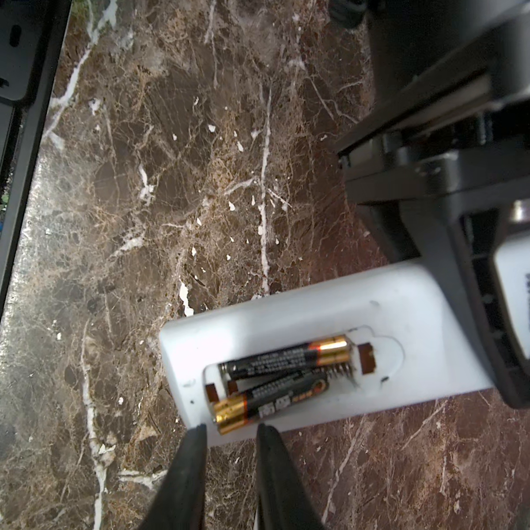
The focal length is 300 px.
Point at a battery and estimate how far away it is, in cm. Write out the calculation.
Location: (263, 400)
Edges: (214, 420), (328, 374)
Span in the image = sqrt((328 - 214)**2 + (420 - 374)**2) = 123 px
True span ~ 4.2 cm
Distance from the camera = focal length * true span / span in the image = 300 * 4.2 / 123 = 10.2 cm
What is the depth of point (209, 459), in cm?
28.0
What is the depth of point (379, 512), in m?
0.344
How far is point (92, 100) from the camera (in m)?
0.247
